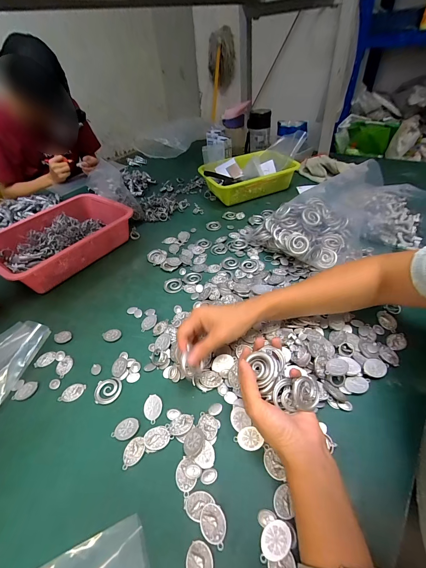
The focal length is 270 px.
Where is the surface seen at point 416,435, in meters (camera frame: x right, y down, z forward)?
(0.247, 0.184, 0.324)

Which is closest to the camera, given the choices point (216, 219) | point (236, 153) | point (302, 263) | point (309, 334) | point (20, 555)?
point (20, 555)

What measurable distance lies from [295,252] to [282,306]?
7.27 inches

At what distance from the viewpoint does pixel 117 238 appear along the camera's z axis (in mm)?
660

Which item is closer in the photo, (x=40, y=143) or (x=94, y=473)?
(x=94, y=473)

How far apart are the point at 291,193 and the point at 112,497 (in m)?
0.816

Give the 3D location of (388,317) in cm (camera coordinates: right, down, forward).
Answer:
(28.1, 5.4, 43.0)

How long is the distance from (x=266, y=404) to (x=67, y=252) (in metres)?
0.502

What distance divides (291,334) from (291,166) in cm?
56.3

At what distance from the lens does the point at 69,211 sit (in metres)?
0.748

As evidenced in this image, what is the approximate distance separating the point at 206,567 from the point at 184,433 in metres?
0.120

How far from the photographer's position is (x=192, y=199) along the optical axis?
808 mm

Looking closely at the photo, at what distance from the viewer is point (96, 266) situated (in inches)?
24.55

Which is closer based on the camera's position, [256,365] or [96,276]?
[256,365]

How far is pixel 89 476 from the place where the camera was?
0.315m

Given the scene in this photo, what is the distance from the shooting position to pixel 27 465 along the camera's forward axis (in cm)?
33.2

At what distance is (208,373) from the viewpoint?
1.284ft

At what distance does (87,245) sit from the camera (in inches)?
23.32

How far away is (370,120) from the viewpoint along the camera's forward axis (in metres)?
1.583

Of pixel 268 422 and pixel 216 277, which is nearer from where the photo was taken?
pixel 268 422

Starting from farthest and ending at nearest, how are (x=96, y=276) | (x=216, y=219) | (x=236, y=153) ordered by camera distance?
(x=236, y=153)
(x=216, y=219)
(x=96, y=276)

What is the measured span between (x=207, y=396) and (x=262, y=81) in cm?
191.3

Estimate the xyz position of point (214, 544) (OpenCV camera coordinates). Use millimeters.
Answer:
(2, 256, 263)
